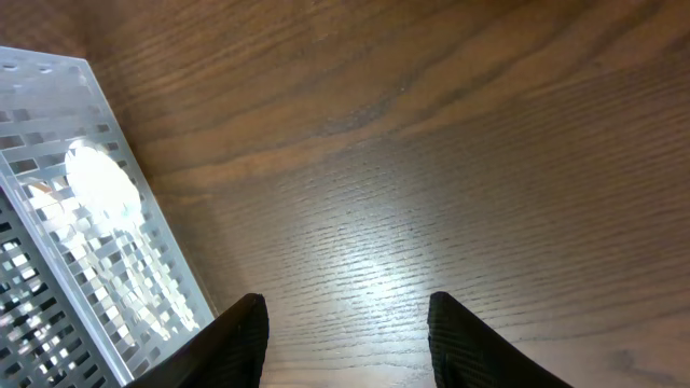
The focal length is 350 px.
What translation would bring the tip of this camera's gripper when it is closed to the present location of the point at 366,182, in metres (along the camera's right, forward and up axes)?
(0.016, 0.136, 0.041)

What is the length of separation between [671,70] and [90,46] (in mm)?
351

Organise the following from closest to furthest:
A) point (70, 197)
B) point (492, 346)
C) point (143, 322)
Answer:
point (492, 346), point (70, 197), point (143, 322)

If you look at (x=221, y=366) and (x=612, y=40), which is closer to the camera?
(x=221, y=366)

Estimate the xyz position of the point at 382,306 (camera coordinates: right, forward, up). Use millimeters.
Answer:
(30, 257, -84)

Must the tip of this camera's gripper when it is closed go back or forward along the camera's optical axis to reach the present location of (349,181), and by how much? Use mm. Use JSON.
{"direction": "forward", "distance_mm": 138}

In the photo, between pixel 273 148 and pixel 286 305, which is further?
pixel 286 305

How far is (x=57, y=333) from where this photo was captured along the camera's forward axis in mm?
276

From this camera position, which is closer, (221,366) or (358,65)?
(221,366)

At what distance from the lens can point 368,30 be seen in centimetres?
20.2

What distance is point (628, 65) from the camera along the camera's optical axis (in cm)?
18.2

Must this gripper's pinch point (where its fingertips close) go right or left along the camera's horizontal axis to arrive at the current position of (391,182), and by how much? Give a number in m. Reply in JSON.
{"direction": "right", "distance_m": 0.033}

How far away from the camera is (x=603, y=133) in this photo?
0.194 metres

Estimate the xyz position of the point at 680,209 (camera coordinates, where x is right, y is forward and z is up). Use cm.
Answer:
(19.4, 19.8, -1.0)

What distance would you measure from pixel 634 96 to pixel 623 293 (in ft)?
0.401

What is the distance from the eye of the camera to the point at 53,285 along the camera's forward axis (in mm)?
282

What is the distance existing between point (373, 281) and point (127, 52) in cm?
23.2

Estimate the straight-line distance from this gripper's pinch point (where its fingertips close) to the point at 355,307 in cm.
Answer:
17.6

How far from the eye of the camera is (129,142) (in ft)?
0.841

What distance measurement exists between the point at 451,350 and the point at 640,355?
24.0cm

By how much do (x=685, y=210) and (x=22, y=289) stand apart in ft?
1.465

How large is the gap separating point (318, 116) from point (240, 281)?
0.476ft

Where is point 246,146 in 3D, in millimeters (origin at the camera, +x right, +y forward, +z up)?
(-65, 239, 32)

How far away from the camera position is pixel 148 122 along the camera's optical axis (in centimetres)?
24.8

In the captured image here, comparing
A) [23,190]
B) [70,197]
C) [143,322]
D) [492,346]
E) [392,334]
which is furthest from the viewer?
[392,334]

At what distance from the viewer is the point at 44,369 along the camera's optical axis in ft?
0.862

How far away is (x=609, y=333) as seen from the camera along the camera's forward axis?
0.752 ft
